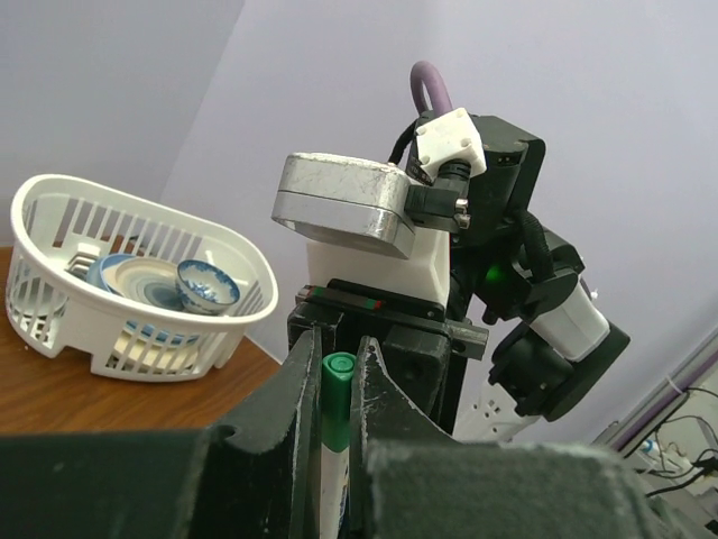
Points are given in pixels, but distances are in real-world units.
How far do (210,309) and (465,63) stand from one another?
586 mm

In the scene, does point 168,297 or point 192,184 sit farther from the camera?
point 192,184

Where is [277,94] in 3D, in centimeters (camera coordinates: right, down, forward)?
(-17.5, -35.1, 85.8)

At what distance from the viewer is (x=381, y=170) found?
127mm

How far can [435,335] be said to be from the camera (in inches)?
6.22

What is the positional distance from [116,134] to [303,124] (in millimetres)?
347

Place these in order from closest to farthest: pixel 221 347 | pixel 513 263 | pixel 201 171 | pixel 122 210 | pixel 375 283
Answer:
pixel 375 283, pixel 513 263, pixel 221 347, pixel 122 210, pixel 201 171

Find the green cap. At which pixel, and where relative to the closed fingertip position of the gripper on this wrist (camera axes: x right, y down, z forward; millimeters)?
(338,387), offset (1, 6, -31)

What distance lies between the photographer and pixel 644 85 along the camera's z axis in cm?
62.4

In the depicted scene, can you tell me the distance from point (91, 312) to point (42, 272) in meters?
0.073

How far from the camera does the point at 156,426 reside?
1.993ft

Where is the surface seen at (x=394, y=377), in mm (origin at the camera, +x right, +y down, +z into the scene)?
(7, 24, 103)

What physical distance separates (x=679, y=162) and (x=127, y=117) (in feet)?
3.035

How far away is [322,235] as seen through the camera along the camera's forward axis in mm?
143

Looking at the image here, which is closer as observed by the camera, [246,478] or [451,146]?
[246,478]

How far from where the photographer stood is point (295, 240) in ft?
2.979

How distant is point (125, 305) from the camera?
0.542 m

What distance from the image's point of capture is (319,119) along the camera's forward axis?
0.836 m
